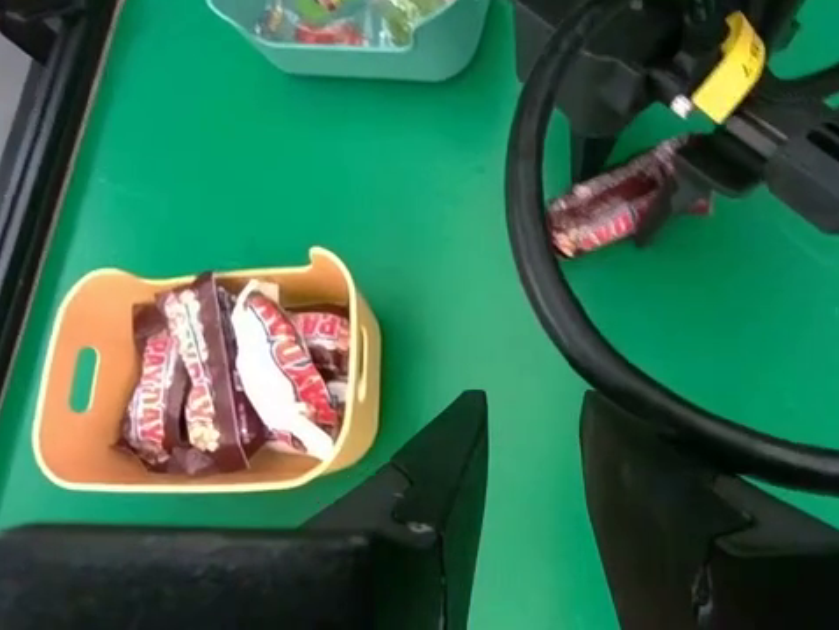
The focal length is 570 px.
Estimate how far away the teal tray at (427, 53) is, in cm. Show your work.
Actual size ≈ 13.1 cm
Opposite edges: (248, 40), (478, 40)
Size in the image = 478 - 248 = 230 px
Distance from the camera = focal length · actual size / size in the image = 570 · 13.1 / 230 = 32.5 cm
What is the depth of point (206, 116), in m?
0.37
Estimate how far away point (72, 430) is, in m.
0.27
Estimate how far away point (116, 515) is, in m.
0.30
